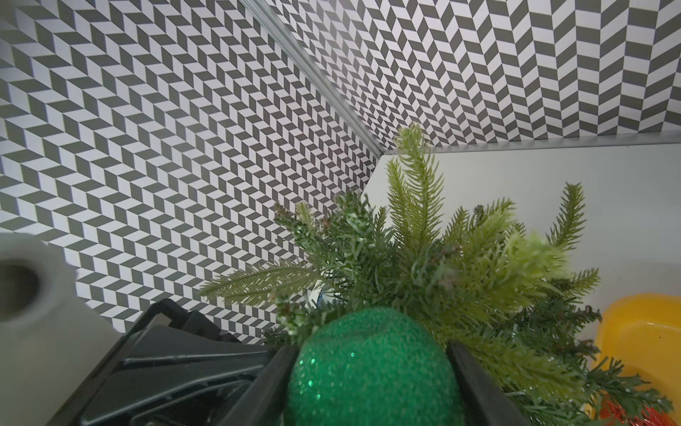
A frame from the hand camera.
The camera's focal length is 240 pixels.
distance from camera to the green bauble at 372,369 (millimetres)?

67 millimeters.

From where this photo was taken, how far away is pixel 367,359 (millimetres)?

68 millimeters.

Which of pixel 120,186 or pixel 623,165 is the shorter distance from the camera?

Pixel 623,165.

